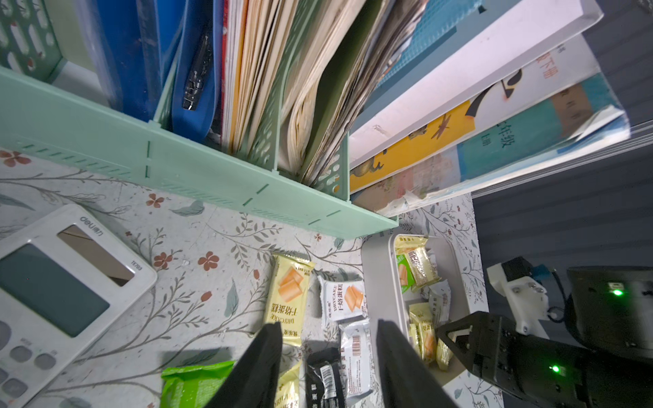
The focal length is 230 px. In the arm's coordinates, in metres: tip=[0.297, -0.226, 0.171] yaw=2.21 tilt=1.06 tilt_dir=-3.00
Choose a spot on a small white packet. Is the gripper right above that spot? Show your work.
Small white packet: at (354, 332)
Going straight down, the gripper lands at: (214, 320)
Error right in the picture ≈ 0.163 m
Error up in the picture ≈ -0.017 m
Picture right, in the arm's axes = (cos(yaw), sin(yaw)) = (cos(2.21), sin(2.21)) = (-0.597, 0.803)
Picture up, in the arm's axes = (-sin(yaw), cos(yaw)) = (-0.803, -0.597)
Move = error right * picture right + error up * picture up = 0.163 * (-0.597, 0.803) + (-0.017) * (-0.803, -0.597) = (-0.084, 0.141) m
New position = tip + move = (0.297, -0.226) + (-0.084, 0.141) = (0.213, -0.085) m
Length of the move = sqrt((-0.084)^2 + 0.141^2) = 0.164 m
Lined up (within 0.02 m)? 0.164 >= 0.02, so no
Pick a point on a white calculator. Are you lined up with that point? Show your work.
White calculator: at (73, 276)
Going straight down, the gripper lands at: (214, 320)
Error right in the picture ≈ -0.097 m
Error up in the picture ≈ 0.027 m
Picture right, in the arm's axes = (cos(yaw), sin(yaw)) = (cos(2.21), sin(2.21)) = (-0.597, 0.803)
Picture up, in the arm's axes = (-sin(yaw), cos(yaw)) = (-0.803, -0.597)
Move = error right * picture right + error up * picture up = -0.097 * (-0.597, 0.803) + 0.027 * (-0.803, -0.597) = (0.036, -0.094) m
New position = tip + move = (0.297, -0.226) + (0.036, -0.094) = (0.333, -0.320) m
Length of the move = sqrt(0.036^2 + (-0.094)^2) = 0.101 m
Lined up (within 0.02 m)? 0.101 >= 0.02, so no
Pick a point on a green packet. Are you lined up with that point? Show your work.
Green packet: at (194, 383)
Going straight down, the gripper lands at: (214, 320)
Error right in the picture ≈ -0.010 m
Error up in the picture ≈ -0.041 m
Picture right, in the arm's axes = (cos(yaw), sin(yaw)) = (cos(2.21), sin(2.21)) = (-0.597, 0.803)
Picture up, in the arm's axes = (-sin(yaw), cos(yaw)) = (-0.803, -0.597)
Move = error right * picture right + error up * picture up = -0.010 * (-0.597, 0.803) + (-0.041) * (-0.803, -0.597) = (0.039, 0.016) m
New position = tip + move = (0.297, -0.226) + (0.039, 0.016) = (0.336, -0.210) m
Length of the move = sqrt(0.039^2 + 0.016^2) = 0.042 m
Lined up (within 0.02 m)? 0.042 >= 0.02, so no
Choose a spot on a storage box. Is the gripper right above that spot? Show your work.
Storage box: at (388, 303)
Going straight down, the gripper lands at: (214, 320)
Error right in the picture ≈ 0.201 m
Error up in the picture ≈ 0.014 m
Picture right, in the arm's axes = (cos(yaw), sin(yaw)) = (cos(2.21), sin(2.21)) = (-0.597, 0.803)
Picture up, in the arm's axes = (-sin(yaw), cos(yaw)) = (-0.803, -0.597)
Move = error right * picture right + error up * picture up = 0.201 * (-0.597, 0.803) + 0.014 * (-0.803, -0.597) = (-0.131, 0.153) m
New position = tip + move = (0.297, -0.226) + (-0.131, 0.153) = (0.166, -0.073) m
Length of the move = sqrt((-0.131)^2 + 0.153^2) = 0.201 m
Lined up (within 0.02 m)? 0.201 >= 0.02, so no
